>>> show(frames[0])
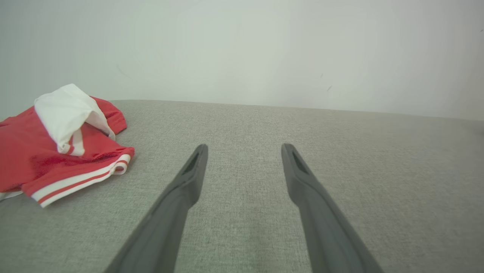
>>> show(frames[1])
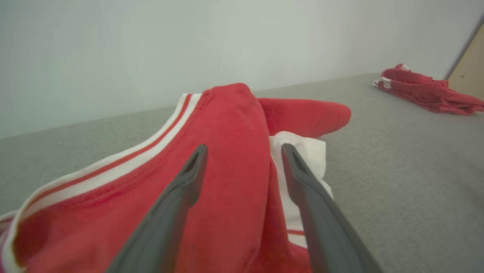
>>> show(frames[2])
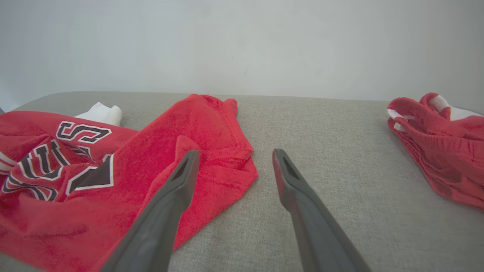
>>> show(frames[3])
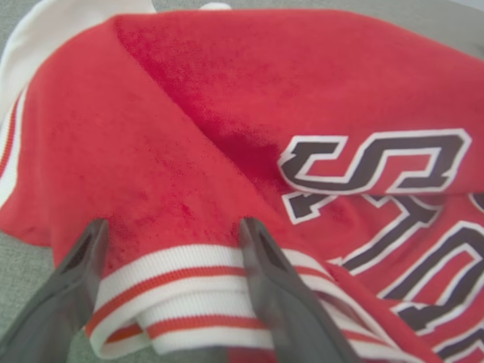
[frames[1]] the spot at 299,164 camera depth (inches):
3.7
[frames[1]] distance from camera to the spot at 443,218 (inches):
6.9
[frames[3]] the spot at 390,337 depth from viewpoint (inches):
4.0
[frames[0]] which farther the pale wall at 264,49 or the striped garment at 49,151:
pale wall
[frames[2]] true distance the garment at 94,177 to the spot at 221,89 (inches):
16.6
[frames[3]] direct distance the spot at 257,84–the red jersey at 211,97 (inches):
0.6
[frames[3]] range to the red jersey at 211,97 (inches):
4.8
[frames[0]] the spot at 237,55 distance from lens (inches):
18.7
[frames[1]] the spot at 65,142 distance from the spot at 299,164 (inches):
11.8
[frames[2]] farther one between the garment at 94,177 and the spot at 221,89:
spot at 221,89
